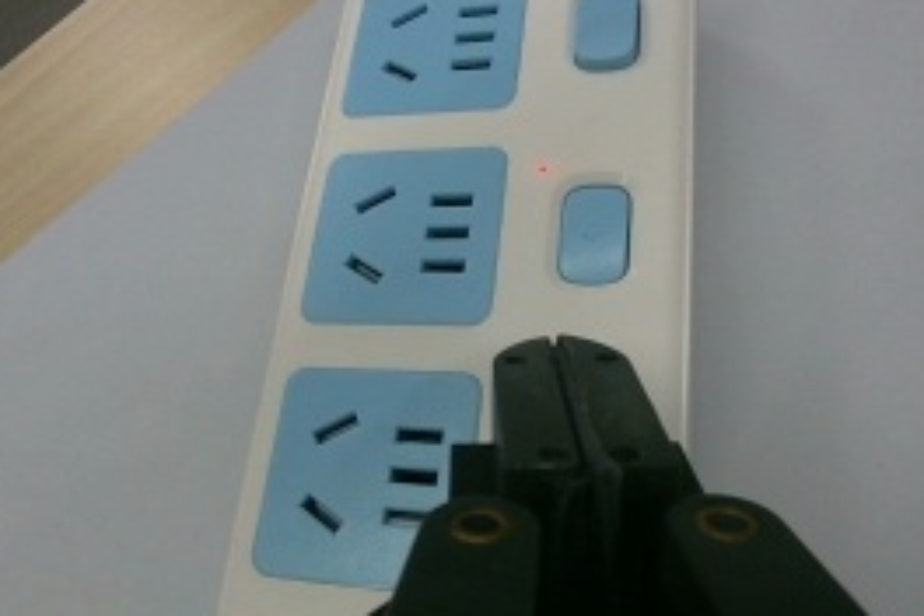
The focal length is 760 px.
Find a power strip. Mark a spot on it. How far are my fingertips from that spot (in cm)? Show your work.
Where the fingertips would meet: at (558, 401), depth ≈ 11.4 cm
Power strip: at (495, 218), depth ≈ 13.1 cm
Ahead = object depth - fingertip depth = 13.1 - 11.4 = 1.7 cm
Right of the fingertips ≈ -0.9 cm
Down from the fingertips ≈ -3.0 cm
Distance = sqrt(ahead^2 + right^2 + down^2) = sqrt(1.7^2 + (-0.9)^2 + (-3.0)^2) = 3.6 cm
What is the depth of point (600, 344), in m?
0.118
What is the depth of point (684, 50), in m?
0.135
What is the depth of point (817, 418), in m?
0.142
